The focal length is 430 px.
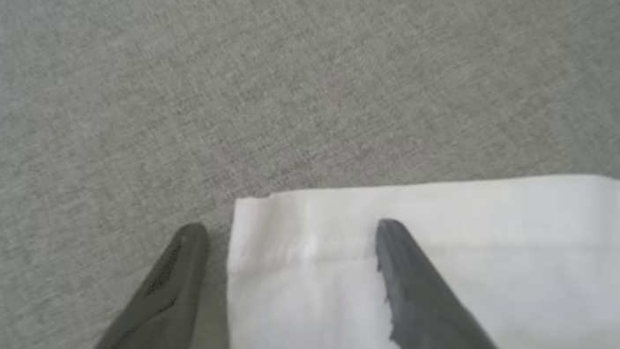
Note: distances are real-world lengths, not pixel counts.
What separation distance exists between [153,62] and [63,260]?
0.183 feet

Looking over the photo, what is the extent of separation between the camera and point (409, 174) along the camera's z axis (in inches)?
4.35

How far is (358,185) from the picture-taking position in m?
0.108

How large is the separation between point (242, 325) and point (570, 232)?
0.261 feet

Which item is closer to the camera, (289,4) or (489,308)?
(489,308)

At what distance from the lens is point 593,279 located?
99 millimetres

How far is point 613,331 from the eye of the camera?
95mm

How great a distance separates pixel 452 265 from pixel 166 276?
0.214ft

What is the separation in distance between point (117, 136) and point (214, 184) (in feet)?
0.093

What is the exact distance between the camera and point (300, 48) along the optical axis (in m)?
0.119

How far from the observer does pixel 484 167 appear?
0.113m

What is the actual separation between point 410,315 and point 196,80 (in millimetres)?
79

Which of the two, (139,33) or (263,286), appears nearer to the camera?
(263,286)

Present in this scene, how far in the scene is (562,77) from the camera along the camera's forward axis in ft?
0.401

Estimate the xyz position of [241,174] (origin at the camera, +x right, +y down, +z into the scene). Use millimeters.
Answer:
(-17, 0, 107)

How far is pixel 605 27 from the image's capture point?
0.129m

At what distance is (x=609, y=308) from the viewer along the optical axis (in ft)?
0.319

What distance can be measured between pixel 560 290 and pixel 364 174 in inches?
2.04

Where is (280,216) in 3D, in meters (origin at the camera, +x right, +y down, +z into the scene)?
(-0.007, 0.010, 0.103)

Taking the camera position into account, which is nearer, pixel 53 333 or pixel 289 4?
pixel 53 333

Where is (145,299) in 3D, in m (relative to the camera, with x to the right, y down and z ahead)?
(-0.031, 0.024, 0.080)
